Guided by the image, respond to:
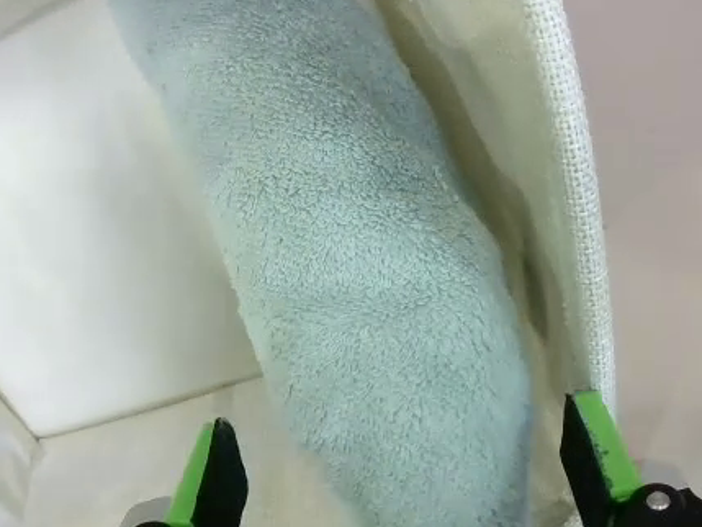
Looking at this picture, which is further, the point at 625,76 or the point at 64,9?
the point at 625,76

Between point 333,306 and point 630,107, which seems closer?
point 333,306

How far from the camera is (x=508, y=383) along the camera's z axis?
13.3 cm

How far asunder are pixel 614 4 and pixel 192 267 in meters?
0.224

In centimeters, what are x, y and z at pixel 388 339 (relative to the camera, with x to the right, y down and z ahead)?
(0.8, 1.7, 13.1)

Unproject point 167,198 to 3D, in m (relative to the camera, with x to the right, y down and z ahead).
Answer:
(-0.079, -0.028, 0.246)

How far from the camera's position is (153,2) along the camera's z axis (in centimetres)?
16.6

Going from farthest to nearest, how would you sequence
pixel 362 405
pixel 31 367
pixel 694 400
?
pixel 694 400, pixel 31 367, pixel 362 405

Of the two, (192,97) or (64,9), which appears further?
(64,9)

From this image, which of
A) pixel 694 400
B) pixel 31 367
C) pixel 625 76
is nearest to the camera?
pixel 625 76

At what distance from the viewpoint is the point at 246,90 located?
151 millimetres

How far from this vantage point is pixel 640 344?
1.051 ft

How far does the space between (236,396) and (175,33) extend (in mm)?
185

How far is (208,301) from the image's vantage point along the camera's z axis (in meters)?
0.275

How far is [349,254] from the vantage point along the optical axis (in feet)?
0.443

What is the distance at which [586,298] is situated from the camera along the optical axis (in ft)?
0.395

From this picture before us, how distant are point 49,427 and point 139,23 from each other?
0.788 ft

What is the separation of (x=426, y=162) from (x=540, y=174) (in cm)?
3.6

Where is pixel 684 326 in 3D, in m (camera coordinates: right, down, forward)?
(0.201, 0.039, 0.318)

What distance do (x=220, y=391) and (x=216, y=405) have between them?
0.40 inches

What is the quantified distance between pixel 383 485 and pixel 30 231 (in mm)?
207

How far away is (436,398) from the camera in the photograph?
127 mm

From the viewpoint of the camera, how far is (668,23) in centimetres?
22.9
